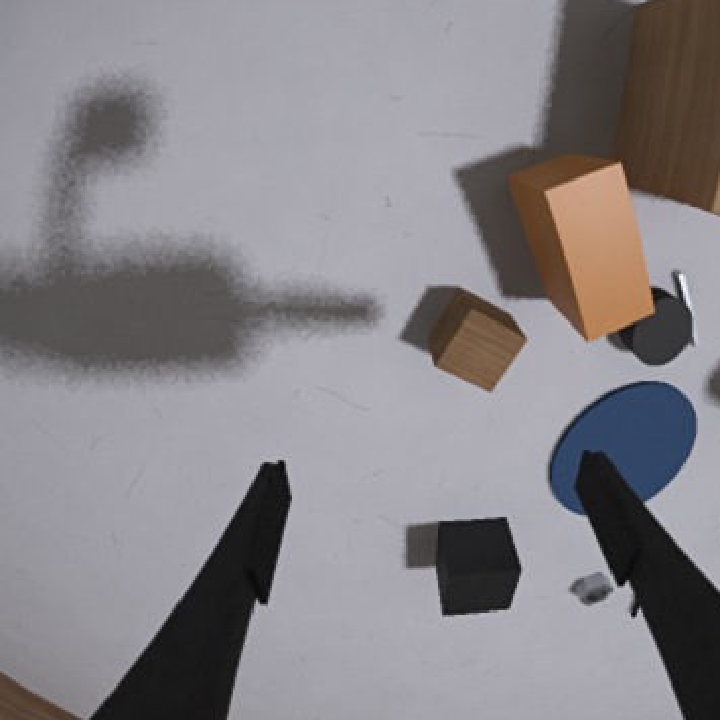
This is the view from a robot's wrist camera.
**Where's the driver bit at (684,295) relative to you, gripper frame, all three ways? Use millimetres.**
right 144, up 15 and forward 115

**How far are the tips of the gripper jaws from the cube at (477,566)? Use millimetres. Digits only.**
163

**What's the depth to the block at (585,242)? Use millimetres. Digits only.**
158

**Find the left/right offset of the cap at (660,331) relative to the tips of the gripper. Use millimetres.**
right 123

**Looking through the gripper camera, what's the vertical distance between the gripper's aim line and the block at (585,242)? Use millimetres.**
up 48

